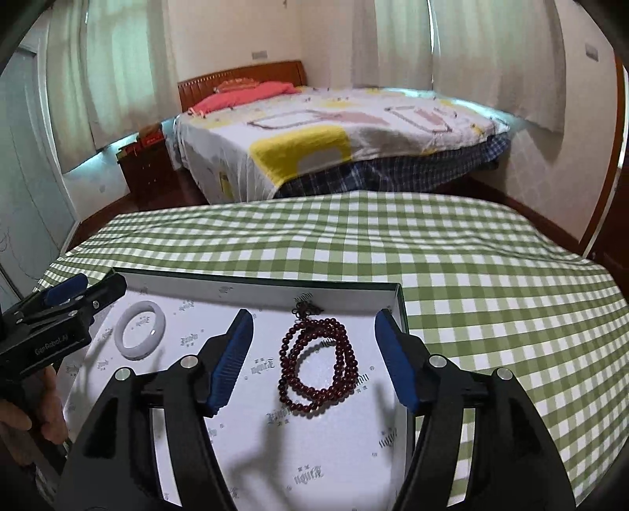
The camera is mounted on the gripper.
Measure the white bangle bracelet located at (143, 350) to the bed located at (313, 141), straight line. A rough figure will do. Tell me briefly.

Somewhere around 451 mm.

